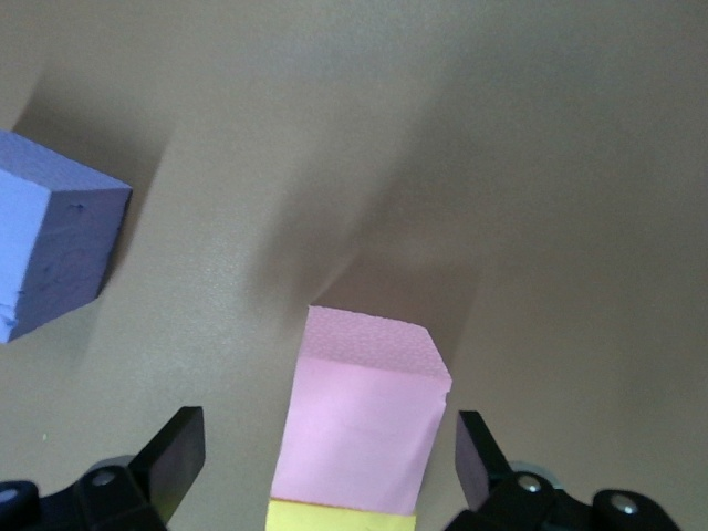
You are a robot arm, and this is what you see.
Placing cropped thumbnails of the purple-blue matte foam cube located at 62,209 and the pink block located at 372,382 side by side in their original left-to-right order, which would be at the left end, the pink block located at 372,382 or the purple-blue matte foam cube located at 62,209?
The purple-blue matte foam cube

In a left-right mirrored copy of the photo, which side of the purple-blue matte foam cube located at 62,209 is the pink block located at 372,382 on, left or right?
Left

